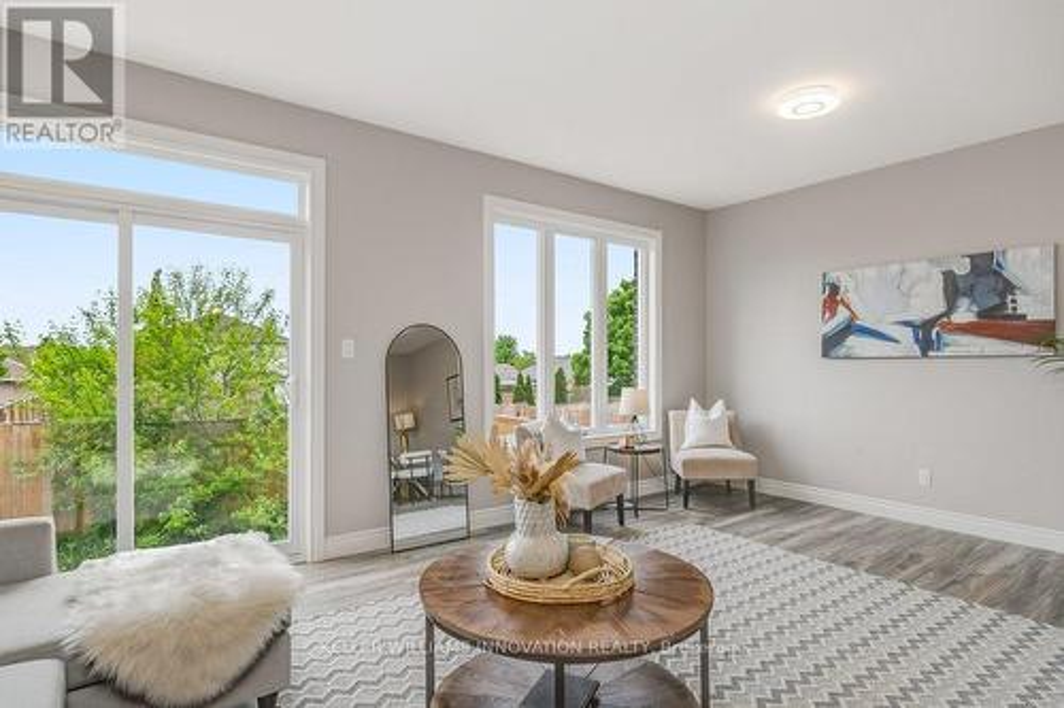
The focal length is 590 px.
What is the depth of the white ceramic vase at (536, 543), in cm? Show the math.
Endpoints: (535, 501), (535, 579)
Actual size: about 26.1 cm
Apparent size = 579 - 501 = 78 px
Distance = focal length * actual size / apparent size = 590 * 26.1 / 78 = 197.4 cm
